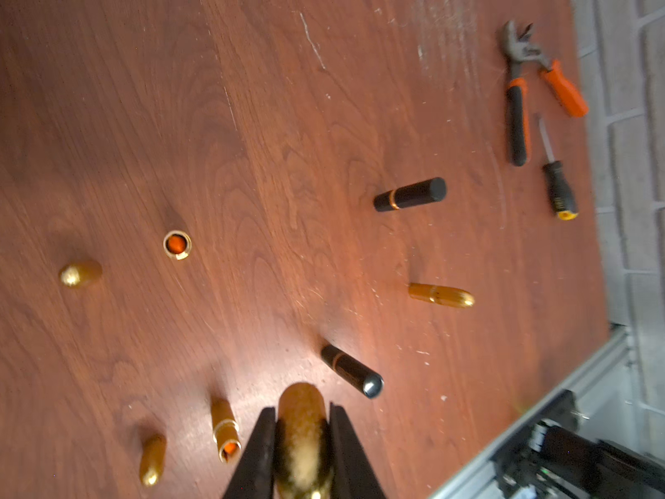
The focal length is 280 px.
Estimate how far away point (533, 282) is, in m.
0.448
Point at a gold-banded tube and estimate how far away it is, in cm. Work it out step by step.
Position in the image: (442, 295)
Endpoints: (408, 289), (474, 300)
Size in the image = √((474 - 408)² + (300 - 289)²) = 67 px
Actual size ≈ 7.2 cm
Distance from the camera = focal length · actual size / size in the image = 280 · 7.2 / 67 = 30.1 cm
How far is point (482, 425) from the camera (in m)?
0.408
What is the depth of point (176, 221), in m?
0.243
